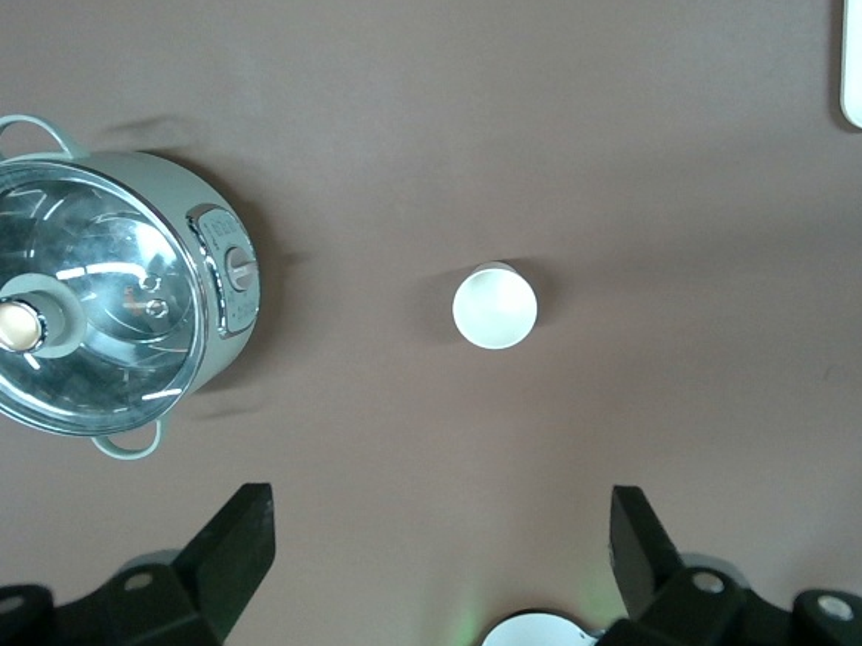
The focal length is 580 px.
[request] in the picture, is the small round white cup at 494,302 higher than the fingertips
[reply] yes
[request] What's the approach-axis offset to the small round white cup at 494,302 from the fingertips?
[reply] approx. 36.4 cm
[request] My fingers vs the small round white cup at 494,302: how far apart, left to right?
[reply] right by 2.5 cm
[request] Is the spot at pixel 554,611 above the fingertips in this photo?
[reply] no
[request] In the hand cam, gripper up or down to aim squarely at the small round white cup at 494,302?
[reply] up
